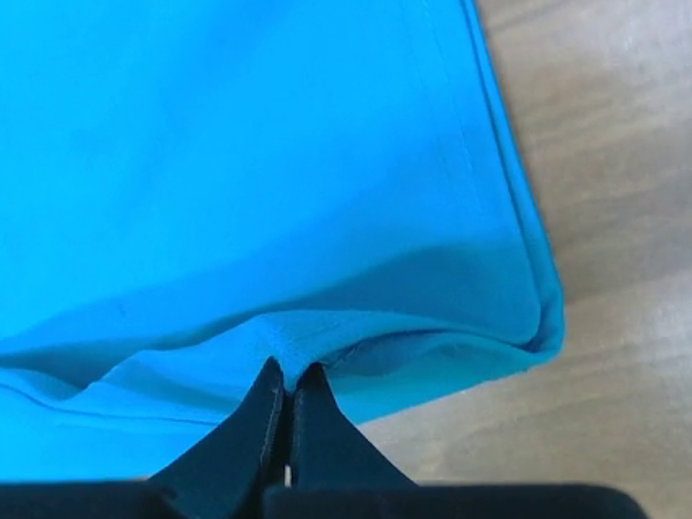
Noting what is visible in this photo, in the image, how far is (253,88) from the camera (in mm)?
201

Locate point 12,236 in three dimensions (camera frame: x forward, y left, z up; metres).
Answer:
(0.242, 0.129, 0.009)

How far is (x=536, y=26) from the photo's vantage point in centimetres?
17.5

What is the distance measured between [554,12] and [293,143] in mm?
82

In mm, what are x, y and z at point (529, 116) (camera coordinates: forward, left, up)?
(180, -51, 39)

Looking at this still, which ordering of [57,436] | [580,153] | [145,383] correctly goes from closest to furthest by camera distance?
1. [580,153]
2. [145,383]
3. [57,436]

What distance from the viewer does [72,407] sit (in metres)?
0.23

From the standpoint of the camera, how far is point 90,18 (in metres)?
0.21

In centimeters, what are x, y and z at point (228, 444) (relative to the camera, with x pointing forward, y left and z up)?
(9.2, 1.7, -2.7)

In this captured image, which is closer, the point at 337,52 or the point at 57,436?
the point at 337,52

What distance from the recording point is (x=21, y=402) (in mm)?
246

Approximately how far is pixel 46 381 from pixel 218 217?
0.10 m

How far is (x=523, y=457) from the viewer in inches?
7.96

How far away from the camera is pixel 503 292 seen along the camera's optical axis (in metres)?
0.19

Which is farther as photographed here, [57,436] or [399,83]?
[57,436]

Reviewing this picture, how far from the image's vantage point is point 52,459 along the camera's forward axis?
25.3cm

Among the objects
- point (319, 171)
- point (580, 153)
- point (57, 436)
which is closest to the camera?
point (580, 153)

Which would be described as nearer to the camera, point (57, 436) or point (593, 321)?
point (593, 321)

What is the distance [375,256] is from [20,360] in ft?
0.52

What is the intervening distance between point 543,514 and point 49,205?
0.24 metres

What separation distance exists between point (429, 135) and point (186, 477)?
13.4 cm

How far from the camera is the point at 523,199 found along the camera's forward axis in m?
0.18

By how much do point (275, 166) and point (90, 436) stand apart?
13.1cm
